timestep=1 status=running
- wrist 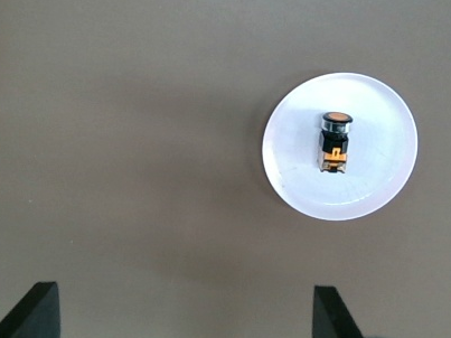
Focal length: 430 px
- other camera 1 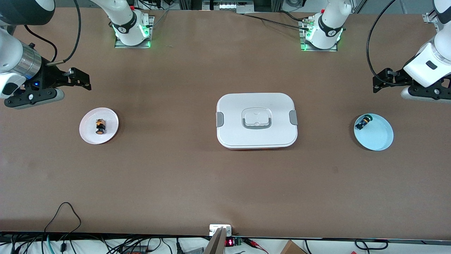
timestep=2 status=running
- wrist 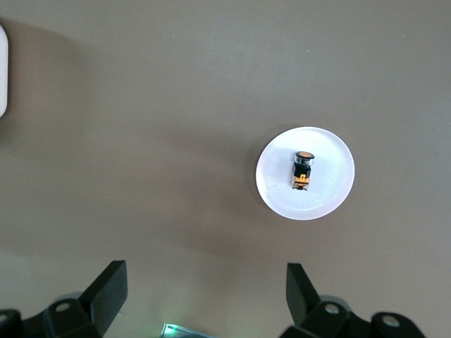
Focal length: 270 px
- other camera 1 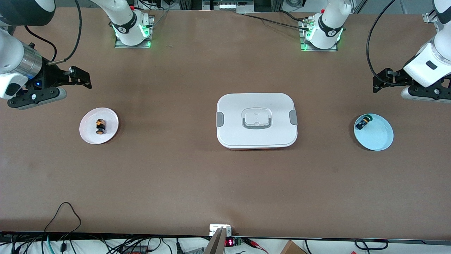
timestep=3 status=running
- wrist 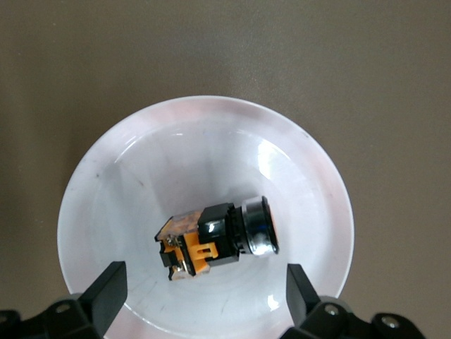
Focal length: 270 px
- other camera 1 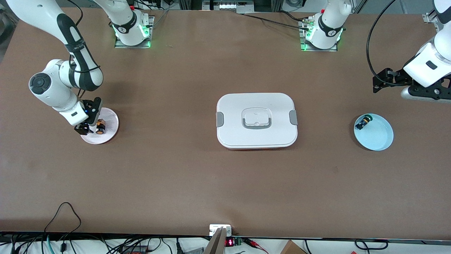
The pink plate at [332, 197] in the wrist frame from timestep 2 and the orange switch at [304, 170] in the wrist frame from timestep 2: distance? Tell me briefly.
Estimated: 100 millimeters.
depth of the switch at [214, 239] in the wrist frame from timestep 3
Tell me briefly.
Somewhere near 148 millimeters.
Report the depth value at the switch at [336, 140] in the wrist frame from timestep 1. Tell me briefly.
499 millimeters.
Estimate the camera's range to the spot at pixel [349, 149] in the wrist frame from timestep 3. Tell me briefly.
Roughly 184 millimeters.
